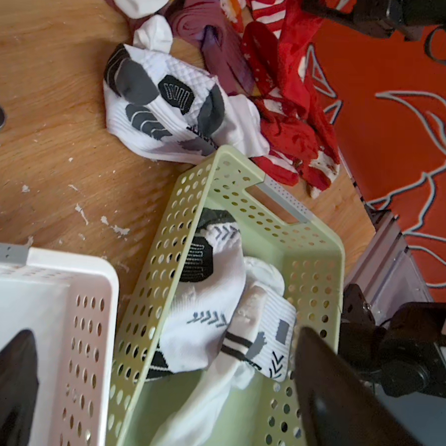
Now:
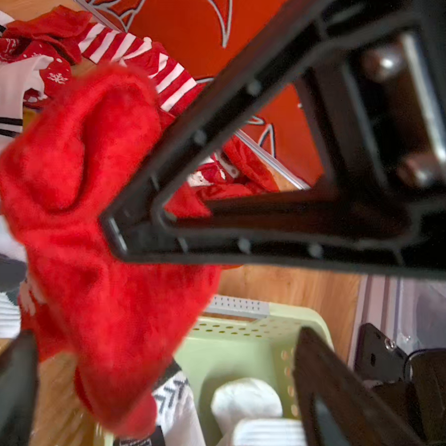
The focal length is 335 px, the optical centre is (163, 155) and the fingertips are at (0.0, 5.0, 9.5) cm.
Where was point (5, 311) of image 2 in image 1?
[122, 119]
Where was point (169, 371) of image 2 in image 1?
[228, 218]
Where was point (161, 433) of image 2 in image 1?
[211, 251]
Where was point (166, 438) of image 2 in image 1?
[214, 256]
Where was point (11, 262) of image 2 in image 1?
[149, 81]
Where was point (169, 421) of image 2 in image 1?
[220, 248]
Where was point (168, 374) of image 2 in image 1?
[226, 220]
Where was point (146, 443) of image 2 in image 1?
[201, 247]
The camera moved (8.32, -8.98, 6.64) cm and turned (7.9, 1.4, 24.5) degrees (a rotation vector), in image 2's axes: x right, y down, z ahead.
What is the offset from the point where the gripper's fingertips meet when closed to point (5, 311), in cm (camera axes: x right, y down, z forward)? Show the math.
Match in image 1: (122, 119)
Lens distortion: small, but non-square pixels can throw off triangulation
Estimated depth ≈ 28.5 cm
Right of the camera ≈ -13.6 cm
Down from the camera ≈ 12.5 cm
From the fingertips = (right, down, depth) - fingertips = (-13.6, 12.5, 28.5) - (0.0, 5.0, 9.5) = (-13.6, 7.5, 19.0) cm
Between the fingers? no
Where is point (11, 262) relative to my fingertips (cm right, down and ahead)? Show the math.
Match in image 1: (149, 81)
Lens distortion: small, but non-square pixels can throw off triangulation
Estimated depth ≈ 26.6 cm
Right of the camera ≈ -12.1 cm
Down from the camera ≈ 8.0 cm
From the fingertips = (right, down, depth) - fingertips = (-12.1, 8.0, 26.6) - (0.0, 5.0, 9.5) = (-12.1, 3.0, 17.1) cm
Between the fingers? no
